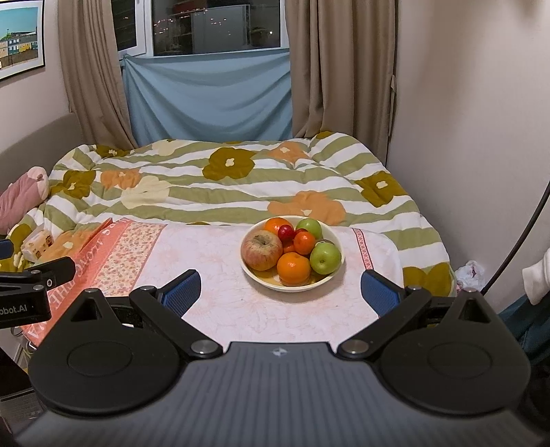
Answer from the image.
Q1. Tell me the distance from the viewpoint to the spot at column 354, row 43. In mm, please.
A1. 1175 mm.

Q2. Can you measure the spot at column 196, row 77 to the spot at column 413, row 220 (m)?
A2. 1.492 m.

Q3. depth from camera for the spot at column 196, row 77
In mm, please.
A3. 1444 mm.

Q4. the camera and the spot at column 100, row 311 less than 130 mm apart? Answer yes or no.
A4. Yes.

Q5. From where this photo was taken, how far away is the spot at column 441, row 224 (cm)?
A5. 102.3 cm.

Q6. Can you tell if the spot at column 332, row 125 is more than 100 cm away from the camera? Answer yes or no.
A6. Yes.

